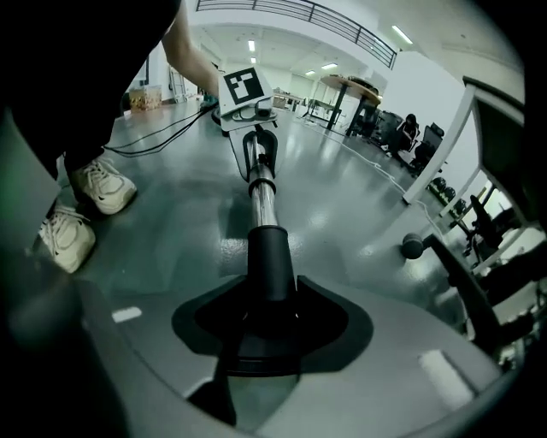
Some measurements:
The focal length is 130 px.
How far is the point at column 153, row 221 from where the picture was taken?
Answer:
About 20.8 centimetres
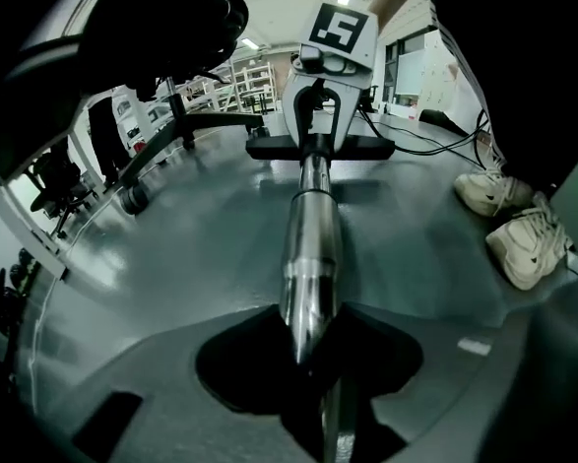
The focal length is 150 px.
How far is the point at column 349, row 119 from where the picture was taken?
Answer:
About 16.3 centimetres
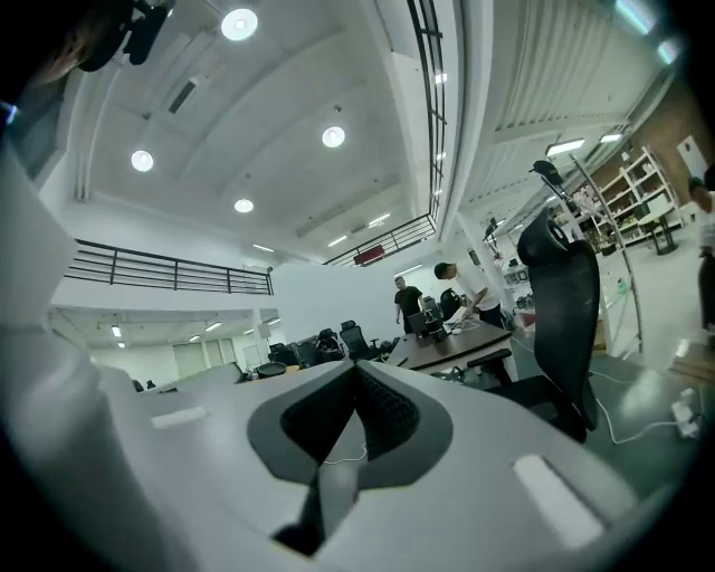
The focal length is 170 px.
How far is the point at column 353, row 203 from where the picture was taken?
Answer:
About 693.4 centimetres
